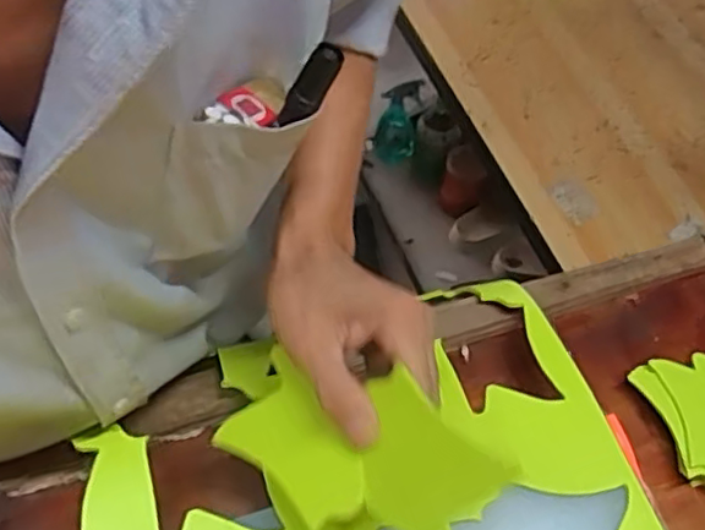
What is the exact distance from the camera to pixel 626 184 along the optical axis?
1.00m

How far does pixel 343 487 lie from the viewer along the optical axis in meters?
0.39

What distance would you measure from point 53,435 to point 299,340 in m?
0.15

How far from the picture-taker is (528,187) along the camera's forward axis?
0.98 metres

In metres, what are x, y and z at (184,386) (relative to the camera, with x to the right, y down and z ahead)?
(-0.110, 0.082, 0.513)

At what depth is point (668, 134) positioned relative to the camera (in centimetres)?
108.1

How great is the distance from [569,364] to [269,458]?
0.742 ft

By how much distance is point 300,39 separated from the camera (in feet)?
1.14

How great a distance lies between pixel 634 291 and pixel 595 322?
0.05 m

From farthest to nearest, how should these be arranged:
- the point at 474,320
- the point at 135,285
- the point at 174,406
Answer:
1. the point at 474,320
2. the point at 174,406
3. the point at 135,285

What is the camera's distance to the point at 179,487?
0.50 m

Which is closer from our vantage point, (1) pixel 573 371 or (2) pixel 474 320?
(1) pixel 573 371

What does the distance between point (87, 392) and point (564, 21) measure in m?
1.07

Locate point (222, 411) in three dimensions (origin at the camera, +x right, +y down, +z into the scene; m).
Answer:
(-0.085, 0.100, 0.513)

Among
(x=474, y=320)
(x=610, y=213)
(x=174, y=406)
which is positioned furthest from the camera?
(x=610, y=213)

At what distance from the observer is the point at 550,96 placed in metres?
1.08

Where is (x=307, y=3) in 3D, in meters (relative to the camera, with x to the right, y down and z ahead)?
(-0.018, -0.115, 0.336)

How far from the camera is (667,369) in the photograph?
0.54 metres

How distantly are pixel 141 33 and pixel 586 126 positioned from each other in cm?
92.5

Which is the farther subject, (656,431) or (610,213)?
(610,213)

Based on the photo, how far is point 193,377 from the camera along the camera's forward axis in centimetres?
51.5

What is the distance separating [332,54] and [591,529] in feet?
1.06

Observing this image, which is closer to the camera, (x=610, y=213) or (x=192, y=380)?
(x=192, y=380)
